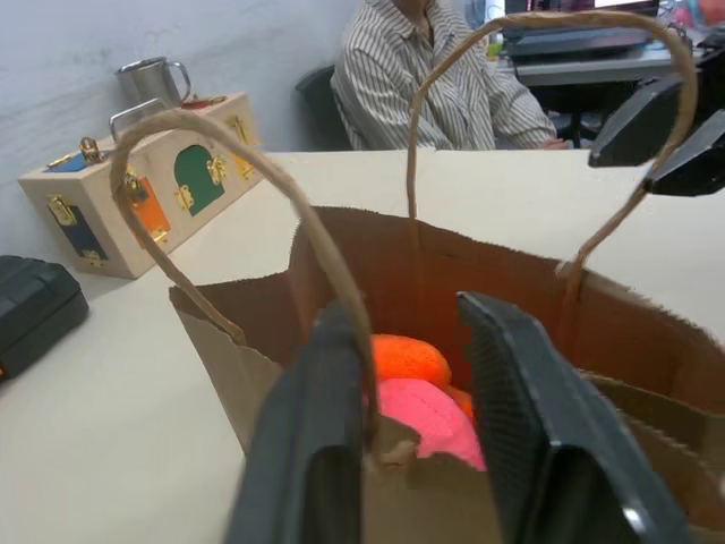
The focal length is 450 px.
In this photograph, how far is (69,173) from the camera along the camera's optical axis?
1.785 feet

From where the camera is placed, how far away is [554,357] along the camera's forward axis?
0.069m

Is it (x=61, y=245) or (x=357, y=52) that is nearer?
(x=61, y=245)

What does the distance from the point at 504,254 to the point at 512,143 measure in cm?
98.6

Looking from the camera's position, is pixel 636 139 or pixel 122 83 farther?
pixel 122 83

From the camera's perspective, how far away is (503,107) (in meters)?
1.072

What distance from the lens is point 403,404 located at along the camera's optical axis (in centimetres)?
19.6

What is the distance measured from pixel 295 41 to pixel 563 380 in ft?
3.741

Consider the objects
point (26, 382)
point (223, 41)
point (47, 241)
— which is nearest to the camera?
point (26, 382)

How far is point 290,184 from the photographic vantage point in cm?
10.7

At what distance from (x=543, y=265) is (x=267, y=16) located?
97.9cm

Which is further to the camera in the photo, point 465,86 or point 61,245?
point 465,86

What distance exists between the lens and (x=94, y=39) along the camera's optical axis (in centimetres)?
68.6

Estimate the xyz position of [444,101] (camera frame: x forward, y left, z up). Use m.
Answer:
(1.039, -0.194, 0.405)

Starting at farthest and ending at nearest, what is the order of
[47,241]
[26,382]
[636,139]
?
[47,241] > [26,382] > [636,139]

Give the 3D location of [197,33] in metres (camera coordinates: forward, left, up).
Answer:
(0.832, 0.307, 0.454)

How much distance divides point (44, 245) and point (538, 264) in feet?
2.223

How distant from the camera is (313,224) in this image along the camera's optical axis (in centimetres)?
9.3

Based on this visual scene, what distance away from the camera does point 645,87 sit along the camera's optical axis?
0.592 feet

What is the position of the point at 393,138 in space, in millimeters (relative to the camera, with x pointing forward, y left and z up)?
(1000, -72, 304)

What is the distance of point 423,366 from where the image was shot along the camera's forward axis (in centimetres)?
22.7

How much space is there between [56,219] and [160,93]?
0.853 ft

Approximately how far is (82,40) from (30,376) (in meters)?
0.518
